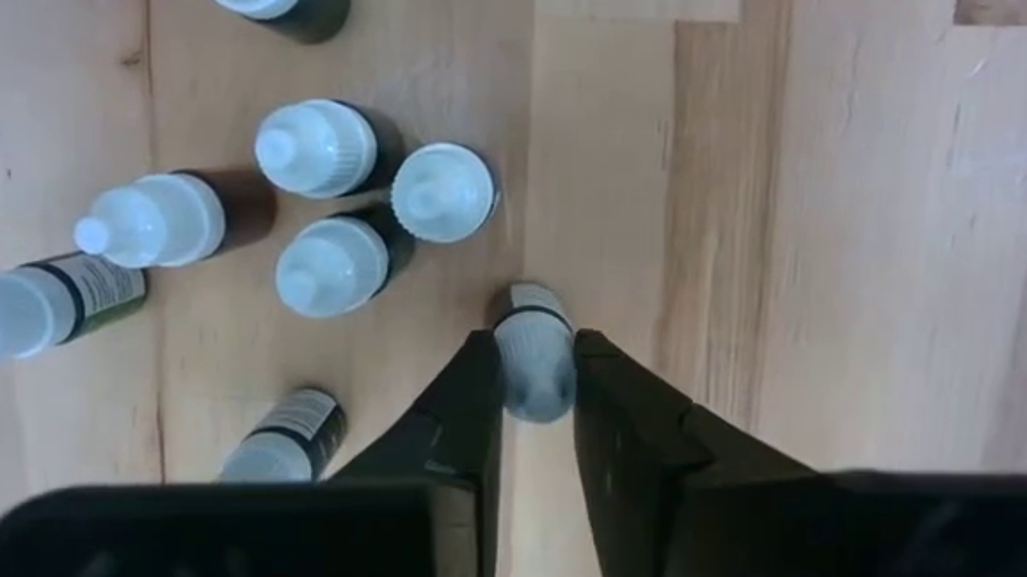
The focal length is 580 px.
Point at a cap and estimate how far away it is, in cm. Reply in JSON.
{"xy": [445, 190], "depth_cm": 9.6}
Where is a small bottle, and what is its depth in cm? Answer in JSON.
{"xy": [45, 302], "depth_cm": 11.4}
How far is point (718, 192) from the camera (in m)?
0.130
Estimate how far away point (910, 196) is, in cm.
12.7
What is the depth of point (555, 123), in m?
0.130
